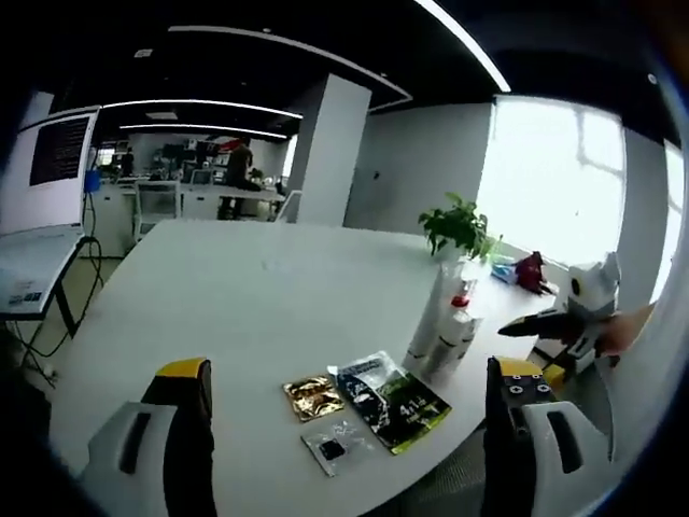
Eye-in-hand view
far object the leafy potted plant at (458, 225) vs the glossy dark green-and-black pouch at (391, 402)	leafy potted plant
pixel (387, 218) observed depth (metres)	3.5
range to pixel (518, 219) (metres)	1.9
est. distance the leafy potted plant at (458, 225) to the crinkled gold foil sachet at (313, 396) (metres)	1.0
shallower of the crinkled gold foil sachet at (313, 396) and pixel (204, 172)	crinkled gold foil sachet at (313, 396)
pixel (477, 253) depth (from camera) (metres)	1.0
